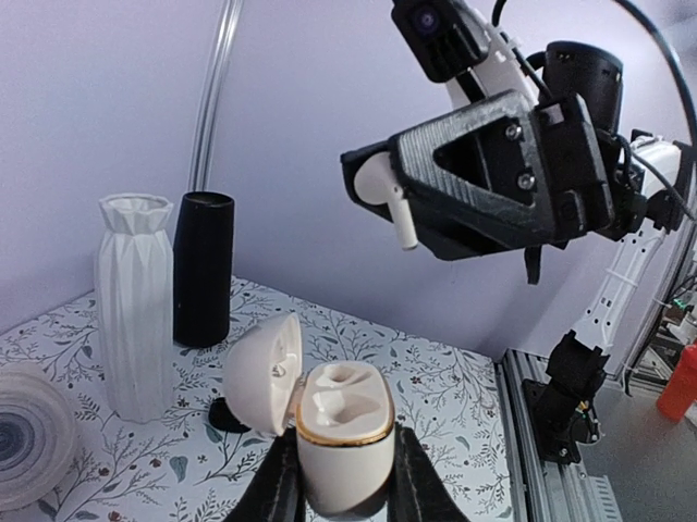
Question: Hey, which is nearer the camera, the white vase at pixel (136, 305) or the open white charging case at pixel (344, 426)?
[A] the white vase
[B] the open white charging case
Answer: [B] the open white charging case

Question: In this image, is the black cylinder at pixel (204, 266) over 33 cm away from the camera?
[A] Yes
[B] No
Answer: [A] Yes

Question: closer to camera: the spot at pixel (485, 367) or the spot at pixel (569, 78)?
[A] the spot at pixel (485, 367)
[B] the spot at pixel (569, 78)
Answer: [B] the spot at pixel (569, 78)

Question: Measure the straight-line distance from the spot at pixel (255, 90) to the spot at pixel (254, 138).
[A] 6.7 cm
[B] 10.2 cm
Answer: [B] 10.2 cm

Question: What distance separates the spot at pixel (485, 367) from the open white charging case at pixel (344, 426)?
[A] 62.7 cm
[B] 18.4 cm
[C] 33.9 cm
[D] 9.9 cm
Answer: [A] 62.7 cm

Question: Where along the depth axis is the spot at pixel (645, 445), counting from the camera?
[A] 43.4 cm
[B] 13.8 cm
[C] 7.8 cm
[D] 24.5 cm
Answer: [A] 43.4 cm

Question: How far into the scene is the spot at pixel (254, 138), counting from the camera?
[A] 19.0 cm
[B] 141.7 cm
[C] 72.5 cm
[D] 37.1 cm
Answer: [C] 72.5 cm

